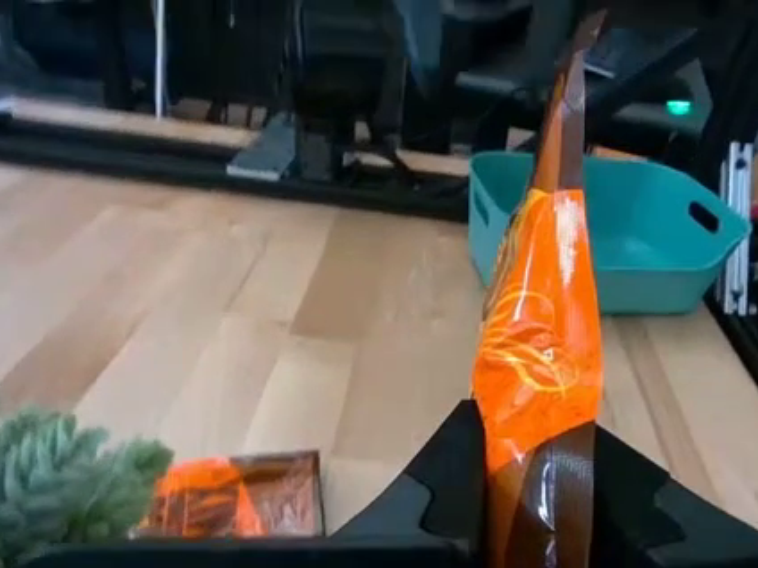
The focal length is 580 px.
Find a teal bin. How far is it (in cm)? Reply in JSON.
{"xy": [667, 231], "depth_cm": 52.1}
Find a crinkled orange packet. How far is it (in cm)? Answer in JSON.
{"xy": [537, 375], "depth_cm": 7.9}
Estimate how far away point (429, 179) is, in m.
0.581
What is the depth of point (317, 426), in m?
0.322
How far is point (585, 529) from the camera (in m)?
0.069
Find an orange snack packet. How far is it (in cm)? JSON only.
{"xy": [222, 497], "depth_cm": 25.5}
